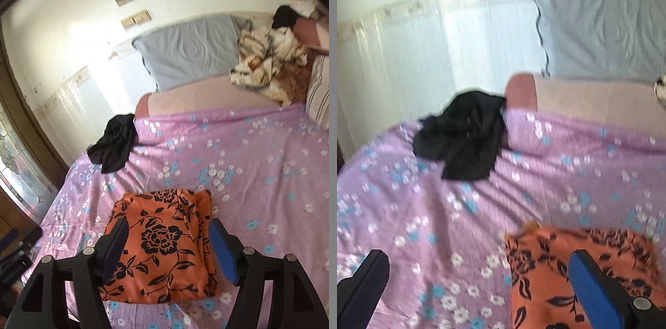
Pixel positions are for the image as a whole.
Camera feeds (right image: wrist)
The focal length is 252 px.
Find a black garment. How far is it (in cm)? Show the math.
Position in the image: (466, 138)
Endpoints: (414, 137), (506, 135)
Apparent size = √((506 - 414)² + (137 - 135)²) = 92 px
True size ≈ 26.6 cm
Depth = focal length × true size / apparent size = 252 × 26.6 / 92 = 72.9 cm
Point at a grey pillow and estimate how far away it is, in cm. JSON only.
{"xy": [605, 29], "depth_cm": 65.2}
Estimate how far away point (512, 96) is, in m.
0.757
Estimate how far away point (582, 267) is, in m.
0.097
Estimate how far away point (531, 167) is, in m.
0.642
